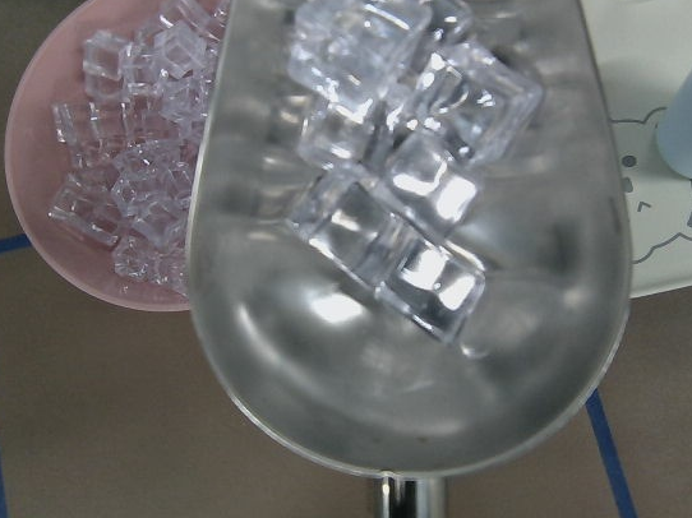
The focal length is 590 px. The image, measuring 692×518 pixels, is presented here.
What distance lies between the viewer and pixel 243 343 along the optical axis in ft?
0.482

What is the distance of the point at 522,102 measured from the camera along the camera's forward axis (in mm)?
170

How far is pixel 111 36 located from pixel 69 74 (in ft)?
0.115

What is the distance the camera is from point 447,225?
6.61 inches

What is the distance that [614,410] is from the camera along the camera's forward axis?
0.369 m

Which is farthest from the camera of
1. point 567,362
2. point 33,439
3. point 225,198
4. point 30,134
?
point 33,439

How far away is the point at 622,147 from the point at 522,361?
0.988ft

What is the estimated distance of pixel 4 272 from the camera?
42.8 cm

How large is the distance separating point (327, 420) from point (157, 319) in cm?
29.8

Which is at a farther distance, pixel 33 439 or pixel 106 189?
pixel 33 439

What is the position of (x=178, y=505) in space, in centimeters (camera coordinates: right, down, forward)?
(-11.0, 16.1, 38.9)

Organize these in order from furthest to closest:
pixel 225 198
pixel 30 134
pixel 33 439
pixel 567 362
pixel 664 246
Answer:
pixel 33 439, pixel 664 246, pixel 30 134, pixel 225 198, pixel 567 362

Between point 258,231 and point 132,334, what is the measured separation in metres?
0.282

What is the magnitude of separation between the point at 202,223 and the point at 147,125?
244 mm

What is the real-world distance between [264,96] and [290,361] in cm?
8.0

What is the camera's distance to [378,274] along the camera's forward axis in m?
0.165

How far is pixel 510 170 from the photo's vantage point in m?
0.169

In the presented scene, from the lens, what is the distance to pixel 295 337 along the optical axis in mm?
152

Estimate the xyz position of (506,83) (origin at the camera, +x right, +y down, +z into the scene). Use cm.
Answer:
(4.7, -5.2, 17.2)

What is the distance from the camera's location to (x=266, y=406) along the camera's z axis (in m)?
0.139

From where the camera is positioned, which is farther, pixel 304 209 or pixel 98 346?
pixel 98 346

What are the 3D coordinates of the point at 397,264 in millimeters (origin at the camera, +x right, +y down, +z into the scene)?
(15, 2, 166)

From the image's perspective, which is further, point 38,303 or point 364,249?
point 38,303
